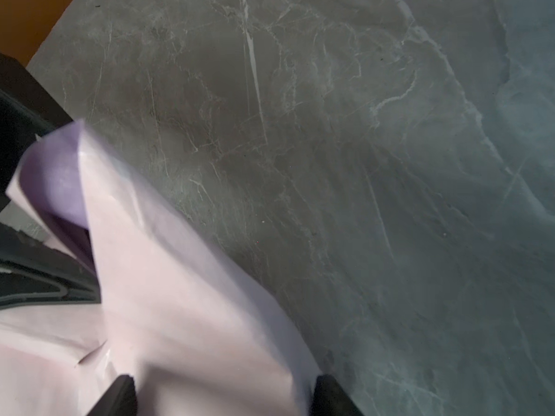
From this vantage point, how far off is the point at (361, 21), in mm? 281 mm.
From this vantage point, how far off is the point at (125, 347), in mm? 86 mm.
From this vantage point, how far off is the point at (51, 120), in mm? 110 mm.
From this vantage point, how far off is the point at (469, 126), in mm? 224 mm.
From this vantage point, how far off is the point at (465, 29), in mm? 249 mm.
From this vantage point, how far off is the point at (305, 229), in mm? 230 mm.
